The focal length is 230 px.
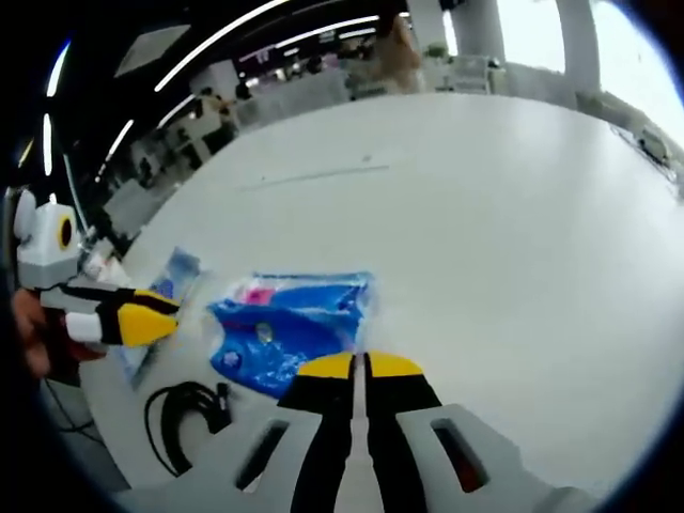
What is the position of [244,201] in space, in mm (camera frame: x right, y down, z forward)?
(-184, -86, 351)

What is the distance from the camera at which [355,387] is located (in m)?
0.14

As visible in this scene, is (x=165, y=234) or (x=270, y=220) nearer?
(x=270, y=220)

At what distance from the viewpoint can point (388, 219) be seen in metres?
0.23

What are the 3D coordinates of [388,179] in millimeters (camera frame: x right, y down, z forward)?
(48, -95, 282)

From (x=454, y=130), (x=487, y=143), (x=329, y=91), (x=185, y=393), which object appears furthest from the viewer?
(x=329, y=91)

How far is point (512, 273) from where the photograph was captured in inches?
5.96

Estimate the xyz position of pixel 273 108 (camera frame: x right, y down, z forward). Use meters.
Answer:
(-0.369, -0.673, 0.865)

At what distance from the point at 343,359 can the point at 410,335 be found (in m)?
0.07

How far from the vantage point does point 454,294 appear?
6.15 inches

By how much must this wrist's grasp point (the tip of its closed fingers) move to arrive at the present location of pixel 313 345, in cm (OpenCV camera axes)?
(-3.8, 1.0, 1.9)

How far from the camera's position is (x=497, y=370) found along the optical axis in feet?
0.36

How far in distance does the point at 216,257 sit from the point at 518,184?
40.4 cm

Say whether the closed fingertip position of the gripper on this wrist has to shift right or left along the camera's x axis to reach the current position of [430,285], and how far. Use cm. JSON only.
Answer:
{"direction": "right", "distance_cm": 4.9}

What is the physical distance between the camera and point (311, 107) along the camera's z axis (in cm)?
84.8

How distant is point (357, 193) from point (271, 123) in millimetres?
891

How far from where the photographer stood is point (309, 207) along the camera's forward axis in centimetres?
28.0

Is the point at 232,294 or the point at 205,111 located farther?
the point at 205,111

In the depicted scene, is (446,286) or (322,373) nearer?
(322,373)

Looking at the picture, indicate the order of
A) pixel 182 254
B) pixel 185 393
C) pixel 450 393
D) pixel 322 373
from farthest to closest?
pixel 182 254
pixel 185 393
pixel 450 393
pixel 322 373

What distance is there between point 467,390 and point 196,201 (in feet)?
1.98

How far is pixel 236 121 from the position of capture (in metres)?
2.14

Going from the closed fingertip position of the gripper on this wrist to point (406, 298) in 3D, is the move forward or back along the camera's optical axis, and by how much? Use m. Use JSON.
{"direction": "forward", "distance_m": 0.037}

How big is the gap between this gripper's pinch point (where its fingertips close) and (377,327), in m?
0.03

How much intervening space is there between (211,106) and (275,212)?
3515 millimetres

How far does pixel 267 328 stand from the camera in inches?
6.25

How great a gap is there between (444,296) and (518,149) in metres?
0.32
